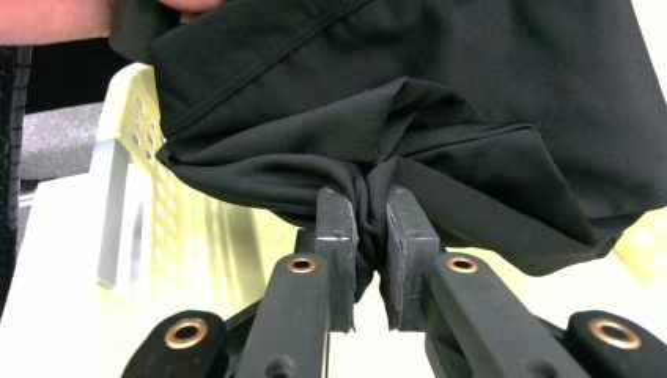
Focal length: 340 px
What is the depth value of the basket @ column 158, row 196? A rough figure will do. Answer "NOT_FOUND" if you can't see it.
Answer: Approx. 20 cm.
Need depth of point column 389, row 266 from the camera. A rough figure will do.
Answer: Approx. 8 cm.
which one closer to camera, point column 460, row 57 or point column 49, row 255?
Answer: Point column 460, row 57.
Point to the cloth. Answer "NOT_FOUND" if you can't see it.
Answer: column 409, row 101
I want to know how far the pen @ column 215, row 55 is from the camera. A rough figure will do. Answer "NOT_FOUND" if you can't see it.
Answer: NOT_FOUND
